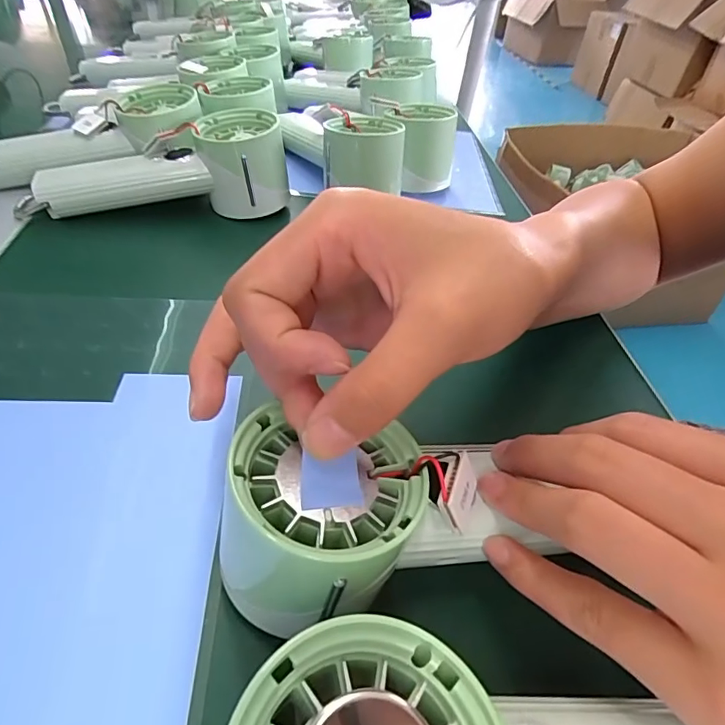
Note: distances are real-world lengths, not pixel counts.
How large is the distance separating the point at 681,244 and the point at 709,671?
26.2 cm

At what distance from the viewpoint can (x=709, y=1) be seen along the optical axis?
1946 mm

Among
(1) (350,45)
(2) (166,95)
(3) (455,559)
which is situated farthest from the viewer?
(1) (350,45)

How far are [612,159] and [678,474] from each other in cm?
183.1

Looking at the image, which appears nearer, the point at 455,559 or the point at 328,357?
the point at 328,357

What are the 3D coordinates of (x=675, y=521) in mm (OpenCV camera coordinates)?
(82, 42, 128)

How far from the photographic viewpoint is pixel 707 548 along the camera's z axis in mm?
123

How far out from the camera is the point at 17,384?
0.242m

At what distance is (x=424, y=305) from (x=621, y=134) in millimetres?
1857

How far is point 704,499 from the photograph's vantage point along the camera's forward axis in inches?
5.03

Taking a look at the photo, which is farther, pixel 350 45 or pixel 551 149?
pixel 551 149

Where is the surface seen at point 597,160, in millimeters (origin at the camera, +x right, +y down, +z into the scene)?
(785, -675, 1629)

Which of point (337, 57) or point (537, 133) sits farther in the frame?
point (537, 133)

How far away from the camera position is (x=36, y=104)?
114.0 cm

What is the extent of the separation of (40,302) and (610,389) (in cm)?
35.1

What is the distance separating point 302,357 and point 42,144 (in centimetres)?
35.7

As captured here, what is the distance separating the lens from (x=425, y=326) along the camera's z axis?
0.142 m

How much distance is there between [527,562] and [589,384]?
186 mm

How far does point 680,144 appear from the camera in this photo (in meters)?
1.665

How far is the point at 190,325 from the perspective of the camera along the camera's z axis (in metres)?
0.287

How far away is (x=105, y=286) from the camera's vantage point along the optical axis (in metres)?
0.307

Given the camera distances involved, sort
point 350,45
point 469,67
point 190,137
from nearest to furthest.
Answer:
point 190,137
point 350,45
point 469,67

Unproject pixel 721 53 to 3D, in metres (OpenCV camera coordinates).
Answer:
(1.327, -1.141, 1.806)
